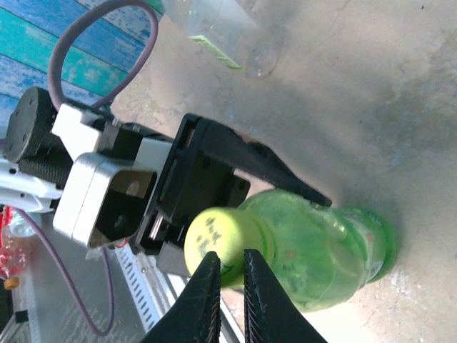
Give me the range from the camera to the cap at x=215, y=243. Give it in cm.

Looks like 10.1 centimeters.

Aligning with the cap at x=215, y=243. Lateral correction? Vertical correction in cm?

Adjust 0.6 centimeters to the left and 0.3 centimeters up.

